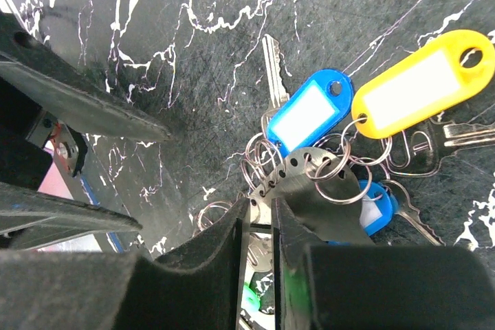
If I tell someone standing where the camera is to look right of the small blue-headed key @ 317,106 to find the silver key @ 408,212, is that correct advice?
Yes
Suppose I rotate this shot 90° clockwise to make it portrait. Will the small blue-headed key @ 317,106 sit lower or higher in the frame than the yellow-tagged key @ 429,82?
Higher
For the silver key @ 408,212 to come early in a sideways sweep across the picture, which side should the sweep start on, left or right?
Right
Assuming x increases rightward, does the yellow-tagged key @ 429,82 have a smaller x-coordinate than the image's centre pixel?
No
